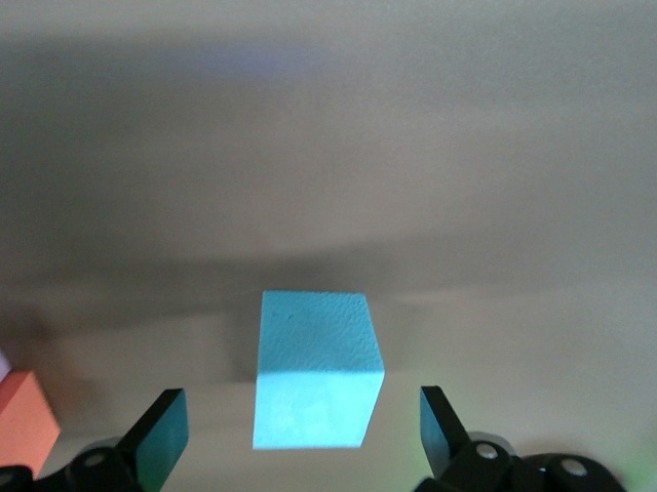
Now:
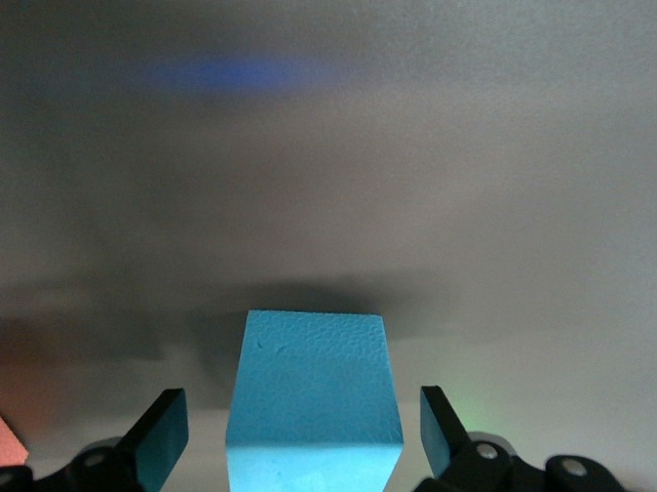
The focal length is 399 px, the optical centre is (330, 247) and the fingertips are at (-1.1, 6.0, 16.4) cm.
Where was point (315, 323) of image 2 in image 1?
[315, 299]
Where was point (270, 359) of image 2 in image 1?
[283, 323]
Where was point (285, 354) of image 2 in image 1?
[294, 319]
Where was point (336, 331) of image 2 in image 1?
[331, 304]
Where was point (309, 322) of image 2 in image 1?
[310, 298]
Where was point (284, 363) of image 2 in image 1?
[294, 325]
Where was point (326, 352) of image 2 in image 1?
[325, 317]
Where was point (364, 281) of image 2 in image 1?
[352, 255]
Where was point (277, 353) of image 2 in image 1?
[288, 319]
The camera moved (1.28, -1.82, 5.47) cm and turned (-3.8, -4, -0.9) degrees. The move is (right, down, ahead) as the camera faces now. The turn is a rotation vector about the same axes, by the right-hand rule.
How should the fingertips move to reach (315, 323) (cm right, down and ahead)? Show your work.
Match in image 1: (315, 299)
Lens distortion: small
Corrected for the turn = (315, 299) rotated by (3.8, 4, 0.9) degrees = (342, 272)
Disparity in y = 272 − 323 = -51 px
Pixels from centre = 272 − 247 = 25 px
Depth = (focal length × move down − pixels from centre × move ahead) ÷ disparity = (399 × (-1.82) − 25 × 5.47) ÷ (-51) = (-726.18 − 136.75) ÷ (-51) = -862.93 ÷ (-51) = 16.9 cm
Right of the camera = (x − centre x) × depth ÷ focal length = (315 − 330) × 16.9 ÷ 399 = -0.6 cm
Down from the camera = (y − centre y) × depth ÷ focal length = (323 − 247) × 16.9 ÷ 399 = 3.2 cm
Offset = (right, down, depth) − fingertips = (-0.6, 3.2, 16.9) − (-1.1, 6.0, 16.4) = (0.5, -2.8, 0.5) cm
Between the fingers? no
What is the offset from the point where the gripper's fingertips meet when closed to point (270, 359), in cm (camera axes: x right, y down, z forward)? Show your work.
Match in image 1: (283, 323)
Lens distortion: small
Corrected for the turn = (283, 323) rotated by (3.8, 4, 0.9) degrees = (310, 295)
Disparity in y = 295 − 359 = -64 px
Pixels from centre = 295 − 247 = 48 px
Depth = (focal length × move down − pixels from centre × move ahead) ÷ disparity = (399 × (-1.82) − 48 × 5.47) ÷ (-64) = (-726.18 − 262.56) ÷ (-64) = -988.74 ÷ (-64) = 15.4 cm
Right of the camera = (x − centre x) × depth ÷ focal length = (270 − 330) × 15.4 ÷ 399 = -2.3 cm
Down from the camera = (y − centre y) × depth ÷ focal length = (359 − 247) × 15.4 ÷ 399 = 4.3 cm
Offset = (right, down, depth) − fingertips = (-2.3, 4.3, 15.4) − (-1.1, 6.0, 16.4) = (-1.2, -1.7, -1.0) cm
Between the fingers? maybe
